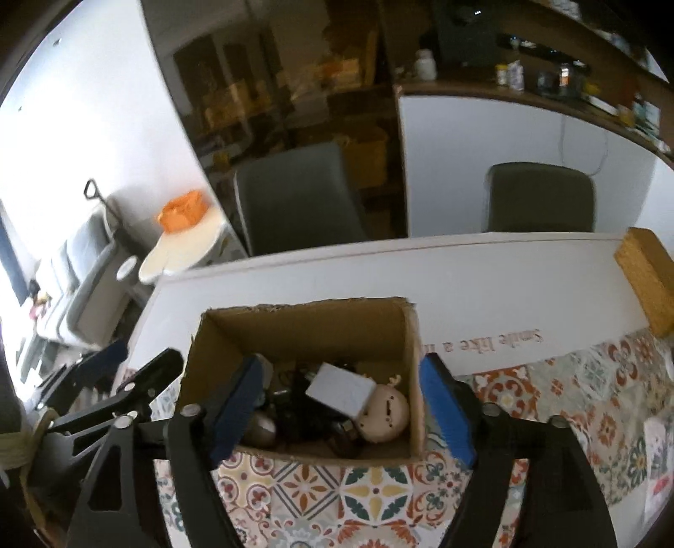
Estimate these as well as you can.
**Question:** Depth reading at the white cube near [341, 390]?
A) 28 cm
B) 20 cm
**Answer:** A

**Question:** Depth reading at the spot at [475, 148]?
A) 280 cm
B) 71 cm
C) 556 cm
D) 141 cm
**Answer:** B

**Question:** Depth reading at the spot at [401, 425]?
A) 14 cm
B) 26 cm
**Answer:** B

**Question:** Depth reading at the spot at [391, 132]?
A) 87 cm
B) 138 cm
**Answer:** A

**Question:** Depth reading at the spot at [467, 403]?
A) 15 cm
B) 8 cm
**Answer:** B

